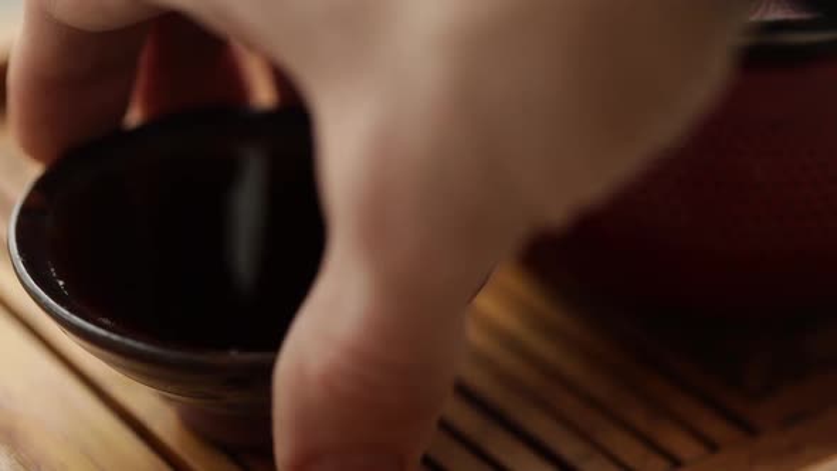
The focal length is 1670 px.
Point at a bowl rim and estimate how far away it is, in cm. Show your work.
Pixel: (98, 331)
Edge pixels: (112, 351), (169, 115)
Apparent size = √((169 - 112)² + (351 - 115)²) = 243 px
Physical size ≈ 3.3 cm
Depth = focal length · physical size / apparent size = 1670 · 3.3 / 243 = 22.7 cm
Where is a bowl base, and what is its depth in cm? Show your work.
Pixel: (229, 427)
Edge pixels: (178, 413), (271, 437)
Apparent size = √((271 - 178)² + (437 - 413)²) = 96 px
Physical size ≈ 1.5 cm
Depth = focal length · physical size / apparent size = 1670 · 1.5 / 96 = 26.1 cm
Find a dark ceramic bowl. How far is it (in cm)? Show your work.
Pixel: (182, 257)
Edge pixels: (145, 126), (233, 444)
Apparent size = √((233 - 145)² + (444 - 126)²) = 330 px
Physical size ≈ 5.5 cm
Depth = focal length · physical size / apparent size = 1670 · 5.5 / 330 = 27.8 cm
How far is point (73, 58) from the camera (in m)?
0.263
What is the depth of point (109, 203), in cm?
26.8
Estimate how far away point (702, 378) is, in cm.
27.8
